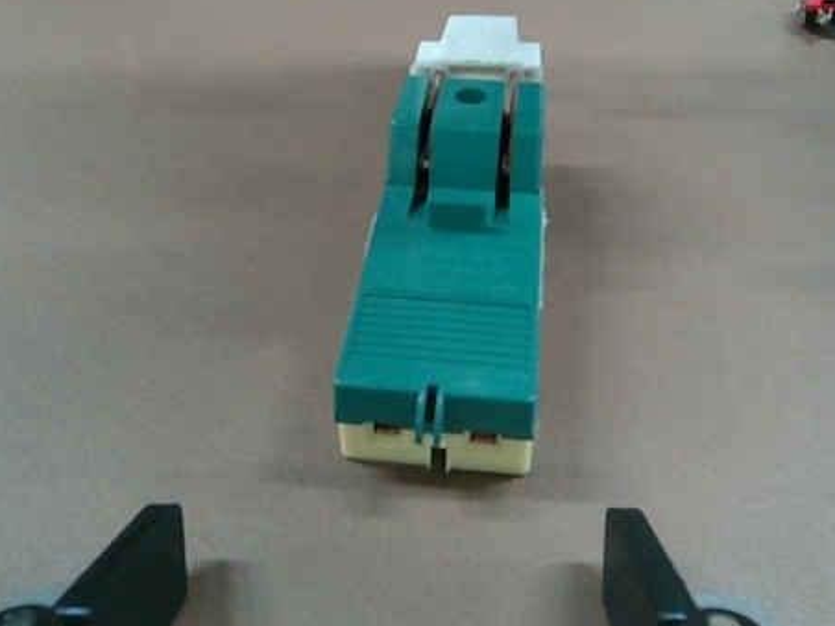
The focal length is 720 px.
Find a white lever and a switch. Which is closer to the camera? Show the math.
White lever: at (477, 45), depth: about 21.5 cm
Switch: at (446, 290), depth: about 16.6 cm
Comparison: 16.6 < 21.5
Answer: switch
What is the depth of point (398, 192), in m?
0.192
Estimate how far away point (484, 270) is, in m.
0.171
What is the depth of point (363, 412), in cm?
15.3
